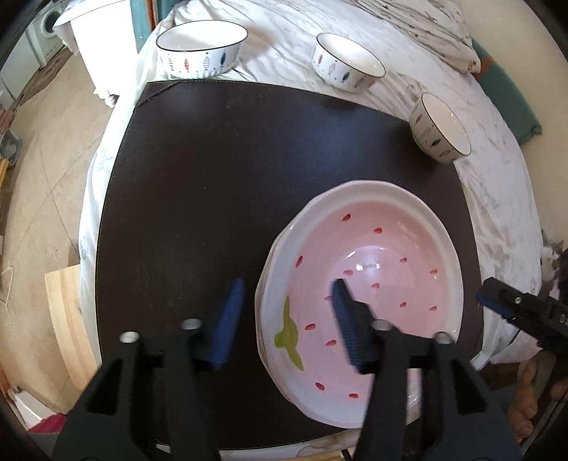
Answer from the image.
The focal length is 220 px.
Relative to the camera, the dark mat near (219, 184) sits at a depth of 17.9 centimeters.
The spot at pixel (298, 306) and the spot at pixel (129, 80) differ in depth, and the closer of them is the spot at pixel (298, 306).
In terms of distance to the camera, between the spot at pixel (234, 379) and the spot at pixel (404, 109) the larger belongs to the spot at pixel (404, 109).
